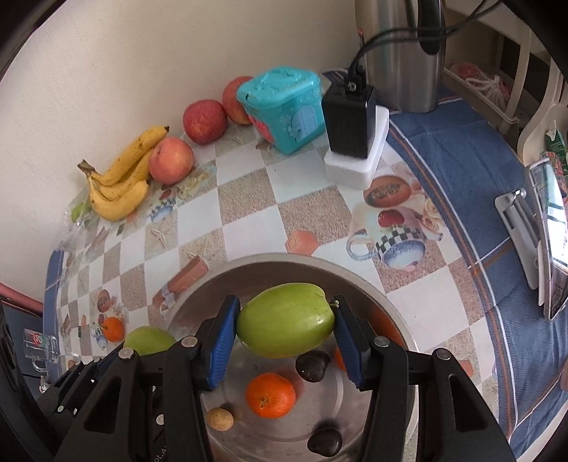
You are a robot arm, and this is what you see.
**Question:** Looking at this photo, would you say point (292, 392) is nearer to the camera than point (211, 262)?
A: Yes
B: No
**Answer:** A

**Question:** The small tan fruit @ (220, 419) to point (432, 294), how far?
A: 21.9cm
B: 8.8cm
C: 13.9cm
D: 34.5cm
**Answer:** A

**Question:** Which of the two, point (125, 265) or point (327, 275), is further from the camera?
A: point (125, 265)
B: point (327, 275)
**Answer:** A

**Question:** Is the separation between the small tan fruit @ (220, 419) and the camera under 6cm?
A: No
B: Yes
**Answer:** A

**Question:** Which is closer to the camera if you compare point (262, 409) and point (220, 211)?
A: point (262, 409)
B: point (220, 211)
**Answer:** A

